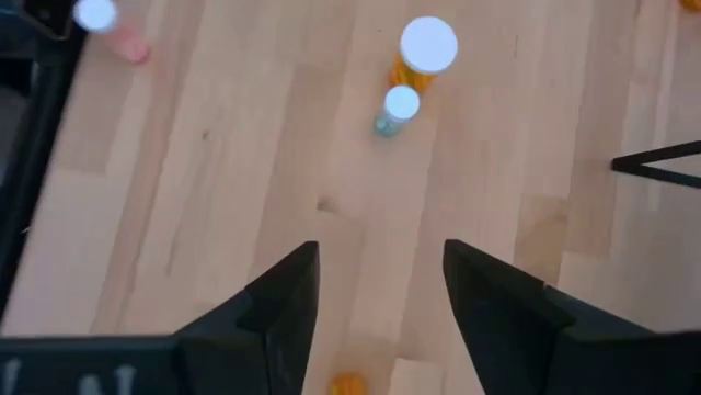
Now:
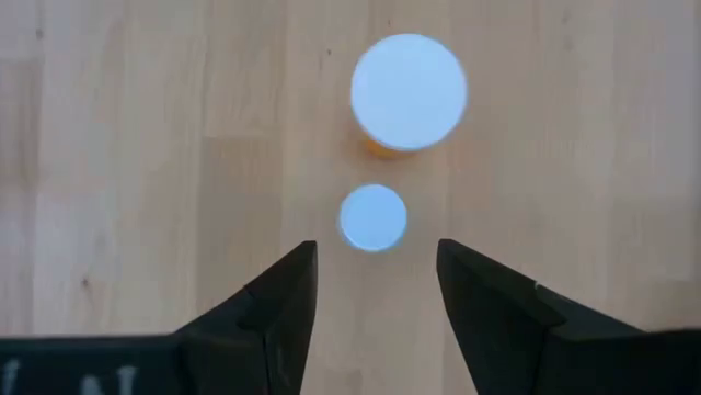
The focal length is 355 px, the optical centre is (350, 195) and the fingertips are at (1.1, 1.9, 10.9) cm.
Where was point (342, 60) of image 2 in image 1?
[387, 35]
